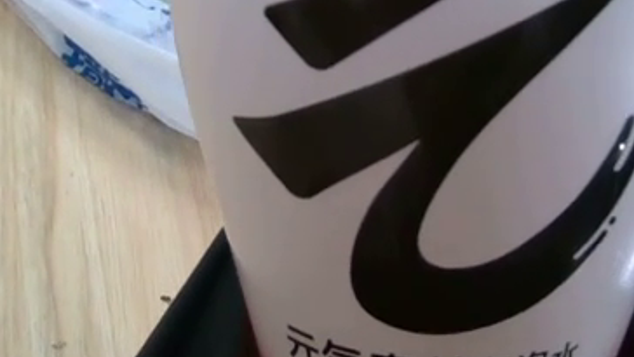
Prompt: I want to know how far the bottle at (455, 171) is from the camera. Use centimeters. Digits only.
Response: 5.8

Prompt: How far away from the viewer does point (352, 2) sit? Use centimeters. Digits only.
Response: 5.3

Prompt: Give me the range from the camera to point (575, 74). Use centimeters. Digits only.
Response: 5.3

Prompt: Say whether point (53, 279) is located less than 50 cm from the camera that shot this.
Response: Yes

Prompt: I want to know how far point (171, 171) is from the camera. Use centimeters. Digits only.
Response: 32.5

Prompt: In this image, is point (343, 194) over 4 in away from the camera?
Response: No

